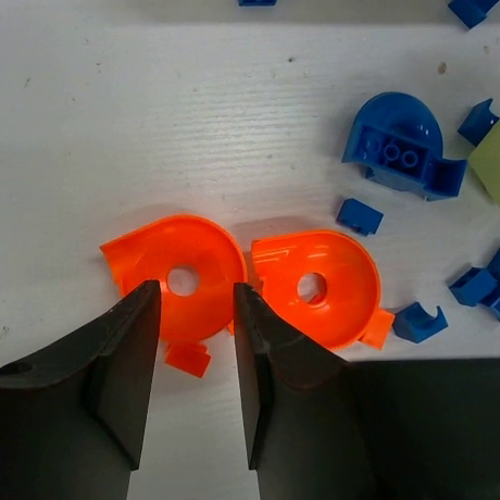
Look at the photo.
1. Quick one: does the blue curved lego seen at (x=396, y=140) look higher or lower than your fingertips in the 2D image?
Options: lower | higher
higher
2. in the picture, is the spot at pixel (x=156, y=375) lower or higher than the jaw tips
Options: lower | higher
lower
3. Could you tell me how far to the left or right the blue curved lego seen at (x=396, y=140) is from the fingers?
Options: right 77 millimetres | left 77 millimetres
right 77 millimetres
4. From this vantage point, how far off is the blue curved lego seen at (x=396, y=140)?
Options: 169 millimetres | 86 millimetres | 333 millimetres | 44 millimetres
169 millimetres
